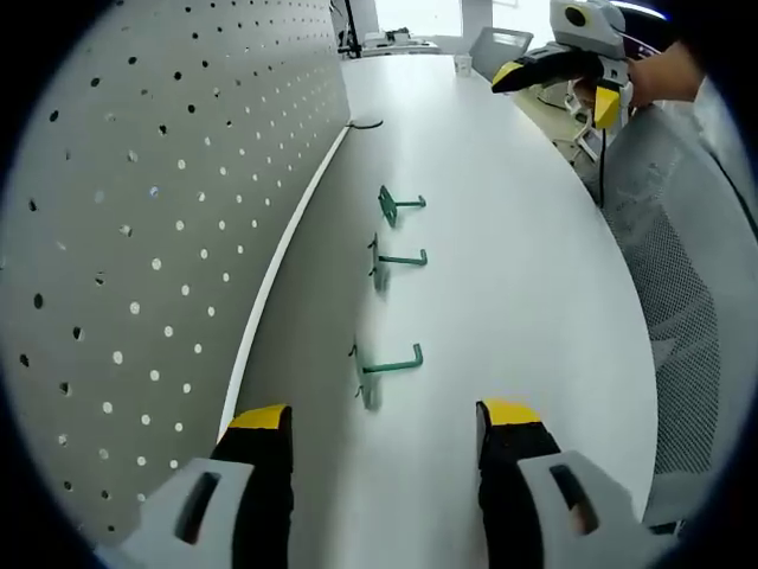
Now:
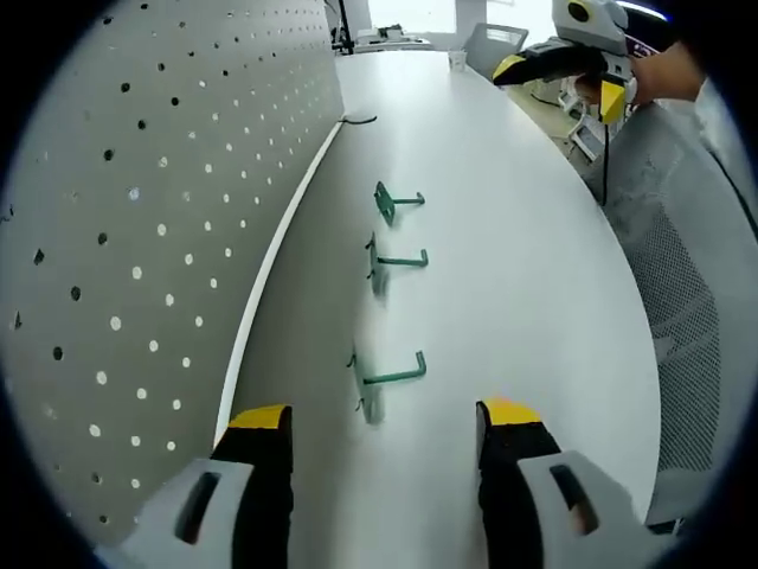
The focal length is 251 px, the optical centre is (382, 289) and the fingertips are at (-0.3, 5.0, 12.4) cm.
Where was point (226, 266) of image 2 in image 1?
[238, 262]
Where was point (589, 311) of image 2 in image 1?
[585, 310]
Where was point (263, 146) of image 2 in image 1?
[273, 150]
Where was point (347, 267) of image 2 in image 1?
[350, 265]
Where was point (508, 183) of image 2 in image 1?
[509, 186]
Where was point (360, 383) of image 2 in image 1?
[360, 372]
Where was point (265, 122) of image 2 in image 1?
[275, 128]
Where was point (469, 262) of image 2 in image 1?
[467, 261]
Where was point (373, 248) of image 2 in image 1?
[375, 247]
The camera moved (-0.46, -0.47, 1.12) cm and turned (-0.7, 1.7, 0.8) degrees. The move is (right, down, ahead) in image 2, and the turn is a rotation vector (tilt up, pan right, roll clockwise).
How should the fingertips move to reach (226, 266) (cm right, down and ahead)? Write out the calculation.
In image 1: (238, 262)
Lens distortion: too large to triangulate
Depth ≈ 14.4 cm
Right of the camera ≈ -10.4 cm
Down from the camera ≈ -1.6 cm
From the fingertips = (right, down, depth) − fingertips = (-10.4, -1.6, 14.4) − (-0.3, 5.0, 12.4) = (-10.1, -6.6, 2.0) cm
If I closed now, would that point be between the fingertips? no
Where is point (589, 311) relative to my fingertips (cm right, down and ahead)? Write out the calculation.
In image 1: (585, 310)
Lens distortion: too large to triangulate
Depth ≈ 14.9 cm
Right of the camera ≈ 16.5 cm
Down from the camera ≈ 1.7 cm
From the fingertips = (right, down, depth) − fingertips = (16.5, 1.7, 14.9) − (-0.3, 5.0, 12.4) = (16.8, -3.3, 2.5) cm
If I closed now, would that point be between the fingertips? no
